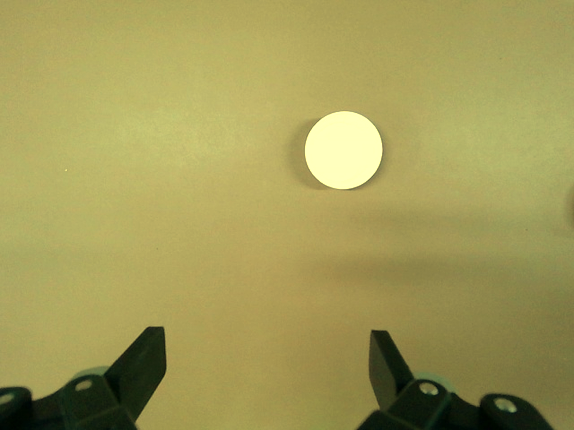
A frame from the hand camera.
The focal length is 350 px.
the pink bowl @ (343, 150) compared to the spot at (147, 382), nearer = The spot at (147, 382).
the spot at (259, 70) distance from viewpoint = 57.6 cm.
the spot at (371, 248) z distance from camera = 60.8 cm.
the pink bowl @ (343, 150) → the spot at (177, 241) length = 33.0 cm.
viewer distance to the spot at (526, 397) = 63.2 cm.
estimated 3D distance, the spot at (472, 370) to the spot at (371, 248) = 29.5 cm.
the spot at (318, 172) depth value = 58.4 cm.
